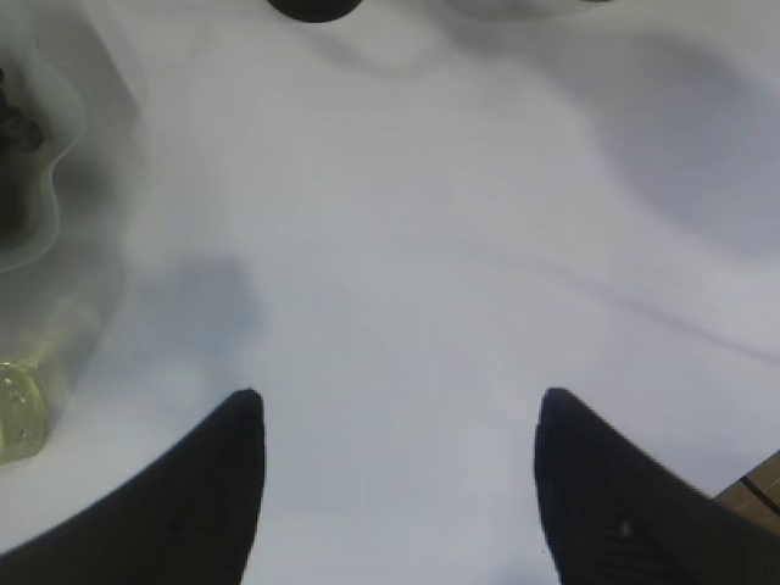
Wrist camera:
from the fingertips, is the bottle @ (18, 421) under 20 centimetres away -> no
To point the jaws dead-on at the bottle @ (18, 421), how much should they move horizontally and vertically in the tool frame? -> left 20.6 centimetres and down 12.1 centimetres
